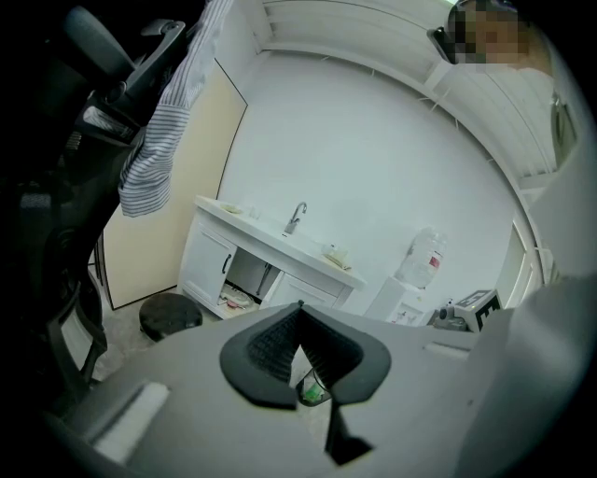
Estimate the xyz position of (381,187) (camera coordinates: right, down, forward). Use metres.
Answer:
(0.671, -0.401, 1.000)

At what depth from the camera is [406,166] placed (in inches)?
37.49

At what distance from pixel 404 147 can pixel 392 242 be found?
0.847m

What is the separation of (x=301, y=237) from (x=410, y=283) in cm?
90.9

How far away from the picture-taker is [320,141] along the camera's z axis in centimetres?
103.6

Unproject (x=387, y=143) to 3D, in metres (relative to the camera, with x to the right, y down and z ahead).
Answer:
(0.766, -0.807, 0.958)

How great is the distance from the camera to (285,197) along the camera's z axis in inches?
43.79

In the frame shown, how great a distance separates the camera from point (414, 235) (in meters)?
0.987

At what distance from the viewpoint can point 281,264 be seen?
672 millimetres

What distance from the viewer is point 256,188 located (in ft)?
3.732

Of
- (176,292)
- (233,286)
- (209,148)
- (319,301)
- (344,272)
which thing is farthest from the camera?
(233,286)

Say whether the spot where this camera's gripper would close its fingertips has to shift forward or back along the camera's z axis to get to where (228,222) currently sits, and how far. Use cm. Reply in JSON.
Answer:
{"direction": "forward", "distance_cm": 54.1}

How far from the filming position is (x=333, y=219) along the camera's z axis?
107.7cm

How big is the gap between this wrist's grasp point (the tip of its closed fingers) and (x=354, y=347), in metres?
0.062

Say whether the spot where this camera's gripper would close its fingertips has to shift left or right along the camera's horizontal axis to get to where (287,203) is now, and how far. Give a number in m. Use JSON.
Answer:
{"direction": "left", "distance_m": 0.095}

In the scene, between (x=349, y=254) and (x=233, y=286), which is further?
(x=233, y=286)

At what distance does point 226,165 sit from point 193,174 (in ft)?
1.241

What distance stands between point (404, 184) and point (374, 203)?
33.0cm

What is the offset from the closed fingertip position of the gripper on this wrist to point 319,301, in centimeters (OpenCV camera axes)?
(9.8, 27.1, 56.0)

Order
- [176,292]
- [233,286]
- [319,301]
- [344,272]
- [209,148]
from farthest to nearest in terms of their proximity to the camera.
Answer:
[233,286]
[209,148]
[176,292]
[319,301]
[344,272]

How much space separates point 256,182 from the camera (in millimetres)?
1134

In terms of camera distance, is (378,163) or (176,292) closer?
(176,292)

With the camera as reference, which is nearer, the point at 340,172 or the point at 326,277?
the point at 326,277

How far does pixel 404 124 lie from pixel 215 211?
1.704 metres

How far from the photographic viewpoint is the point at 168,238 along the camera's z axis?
78.1 cm

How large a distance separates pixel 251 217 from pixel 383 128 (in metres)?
1.389

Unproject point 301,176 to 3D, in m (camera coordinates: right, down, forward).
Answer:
(0.026, -0.485, 1.082)
